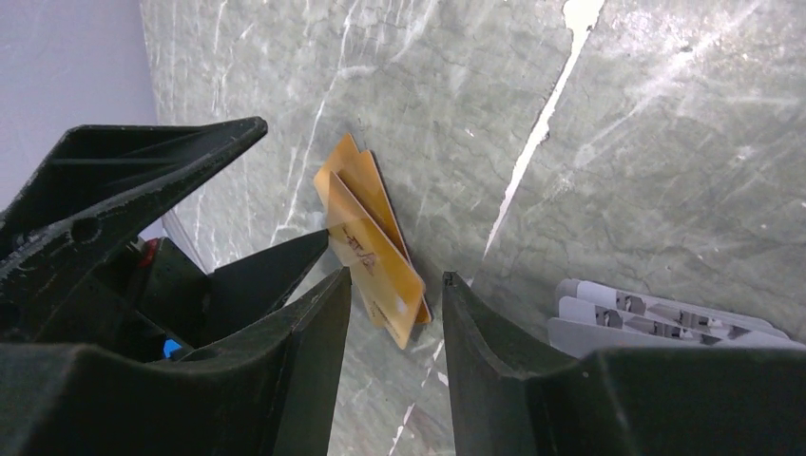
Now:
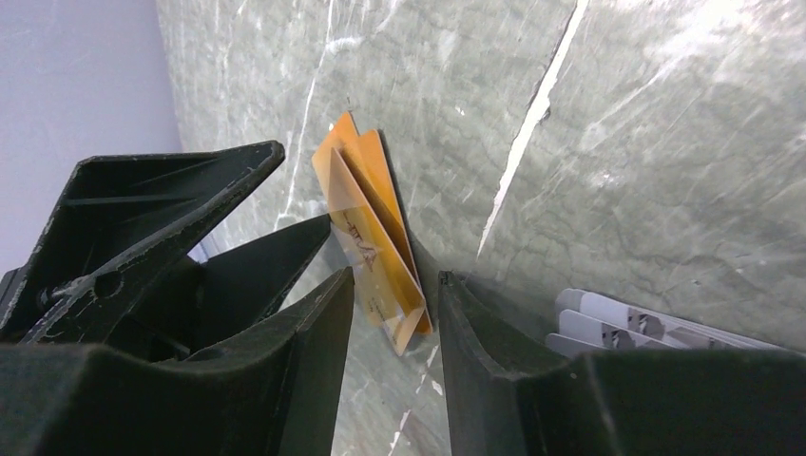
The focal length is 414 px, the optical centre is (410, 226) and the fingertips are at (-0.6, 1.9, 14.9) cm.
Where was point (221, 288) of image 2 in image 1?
[226, 295]
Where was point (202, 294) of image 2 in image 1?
[208, 300]
